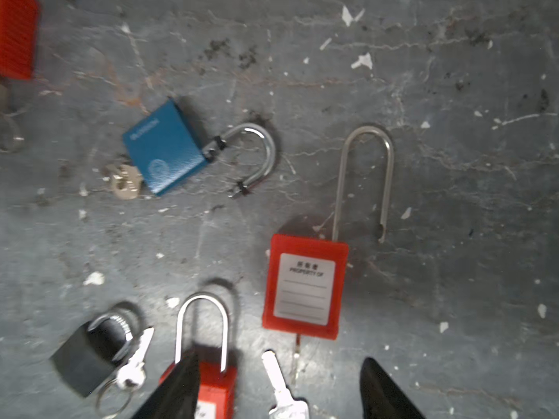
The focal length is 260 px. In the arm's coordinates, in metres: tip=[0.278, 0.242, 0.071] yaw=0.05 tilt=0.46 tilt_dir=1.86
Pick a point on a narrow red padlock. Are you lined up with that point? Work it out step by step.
Narrow red padlock: at (307, 261)
Where the gripper would land: (285, 324)
Offset right in the image ≈ 0.011 m
Offset up in the image ≈ 0.029 m
Image right, in the arm's axes = (cos(yaw), sin(yaw)) = (cos(0.05), sin(0.05)) = (0.999, 0.050)
Image up, in the arm's axes = (-sin(yaw), cos(yaw)) = (-0.050, 0.999)
Move = offset right · image right + offset up · image up = 0.011 · (0.999, 0.050) + 0.029 · (-0.050, 0.999) = (0.010, 0.030) m
New position = tip + move = (0.278, 0.242) + (0.010, 0.030) = (0.288, 0.272) m
Length of the move = √(0.010² + 0.030²) = 0.032 m
Lined up (within 0.02 m)? 0.032 ≥ 0.02, so no
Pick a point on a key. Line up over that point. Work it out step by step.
Key: at (288, 416)
Where the gripper would land: (285, 324)
Offset right in the image ≈ 0.001 m
Offset up in the image ≈ -0.059 m
Image right, in the arm's axes = (cos(yaw), sin(yaw)) = (cos(0.05), sin(0.05)) = (0.999, 0.050)
Image up, in the arm's axes = (-sin(yaw), cos(yaw)) = (-0.050, 0.999)
Move = offset right · image right + offset up · image up = 0.001 · (0.999, 0.050) + (-0.059) · (-0.050, 0.999) = (0.004, -0.059) m
New position = tip + move = (0.278, 0.242) + (0.004, -0.059) = (0.282, 0.183) m
Length of the move = √(0.004² + (-0.059)²) = 0.059 m
Lined up already (within 0.02 m)? 0.059 ≥ 0.02, so no
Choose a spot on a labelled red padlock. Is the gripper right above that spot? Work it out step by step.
Labelled red padlock: at (223, 388)
Where the gripper would land: (285, 324)
Offset right in the image ≈ -0.033 m
Offset up in the image ≈ -0.034 m
Image right, in the arm's axes = (cos(yaw), sin(yaw)) = (cos(0.05), sin(0.05)) = (0.999, 0.050)
Image up, in the arm's axes = (-sin(yaw), cos(yaw)) = (-0.050, 0.999)
Move = offset right · image right + offset up · image up = -0.033 · (0.999, 0.050) + (-0.034) · (-0.050, 0.999) = (-0.031, -0.036) m
New position = tip + move = (0.278, 0.242) + (-0.031, -0.036) = (0.247, 0.206) m
Length of the move = √((-0.031)² + (-0.036)²) = 0.048 m
Lined up (within 0.02 m)? 0.048 ≥ 0.02, so no
